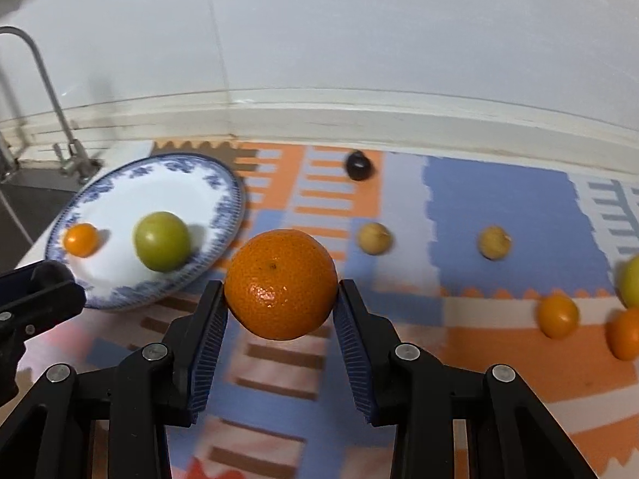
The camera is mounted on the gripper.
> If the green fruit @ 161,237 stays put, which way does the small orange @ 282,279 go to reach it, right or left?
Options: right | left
left
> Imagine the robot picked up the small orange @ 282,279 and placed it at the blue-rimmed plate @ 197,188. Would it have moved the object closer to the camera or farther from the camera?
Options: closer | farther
farther
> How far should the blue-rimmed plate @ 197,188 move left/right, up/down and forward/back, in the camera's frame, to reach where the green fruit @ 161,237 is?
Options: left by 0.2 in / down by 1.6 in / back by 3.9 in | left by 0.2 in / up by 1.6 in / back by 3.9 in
left by 0.2 in / down by 1.6 in / back by 3.9 in
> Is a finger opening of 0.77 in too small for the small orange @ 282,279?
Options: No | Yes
Yes
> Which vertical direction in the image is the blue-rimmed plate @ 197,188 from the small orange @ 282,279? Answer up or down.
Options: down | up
up
